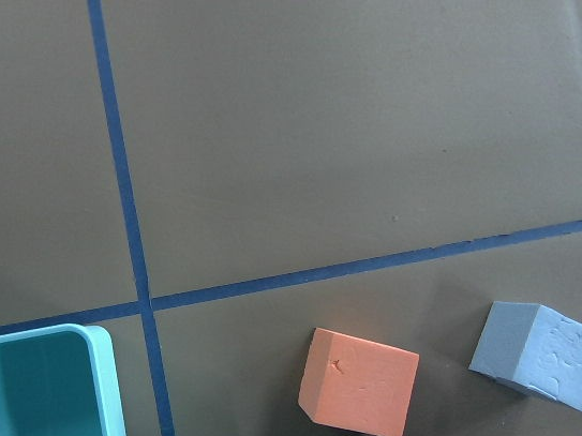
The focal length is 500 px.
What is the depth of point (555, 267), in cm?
42.0
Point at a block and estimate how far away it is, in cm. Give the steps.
Position in the image: (357, 382)
Edge pixels: (305, 372), (410, 397)
Size in the image = sqrt((410 - 305)^2 + (397 - 372)^2) = 108 px
True size: about 7.7 cm
Distance = focal length * true size / size in the image = 500 * 7.7 / 108 = 35.6 cm
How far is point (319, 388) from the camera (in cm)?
33.5
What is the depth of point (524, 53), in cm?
42.5
